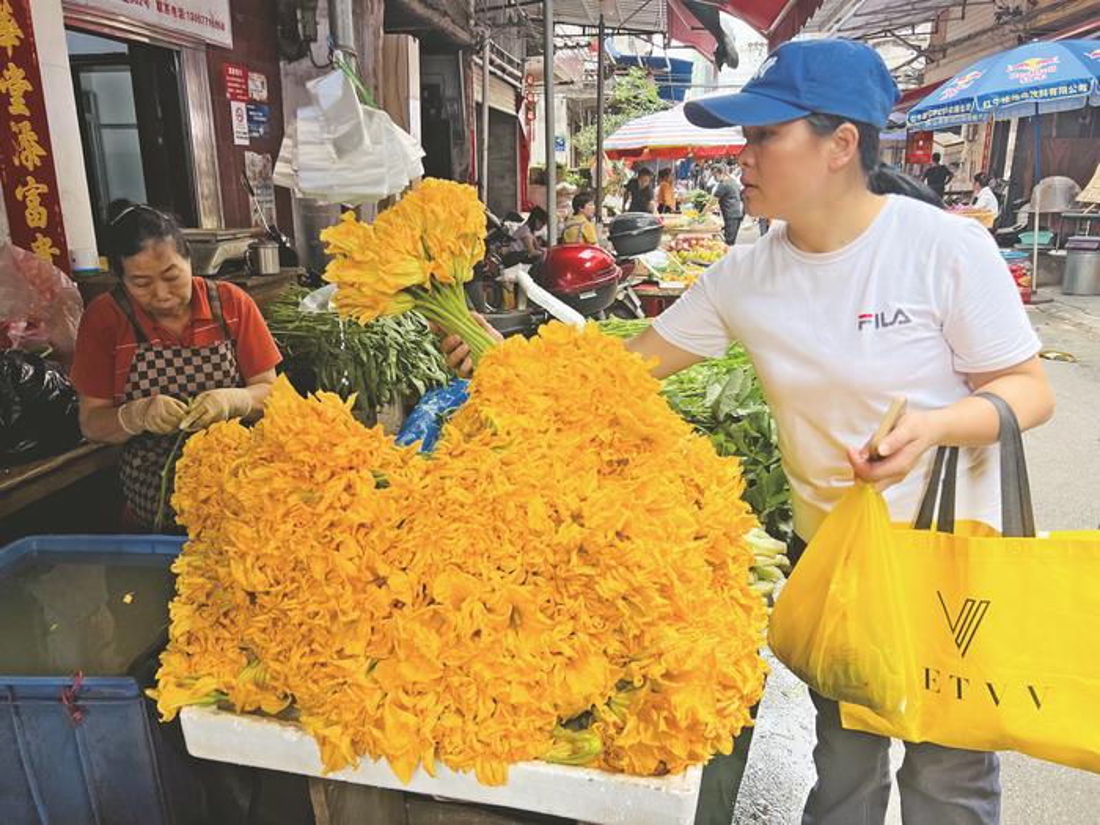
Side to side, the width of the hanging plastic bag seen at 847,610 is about 0.2 meters.
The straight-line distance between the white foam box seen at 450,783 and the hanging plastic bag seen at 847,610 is 0.6 meters.
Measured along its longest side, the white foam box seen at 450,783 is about 0.6 meters.
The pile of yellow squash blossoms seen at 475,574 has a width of 0.7 meters.
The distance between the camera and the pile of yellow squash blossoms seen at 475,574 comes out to 1.3 meters.
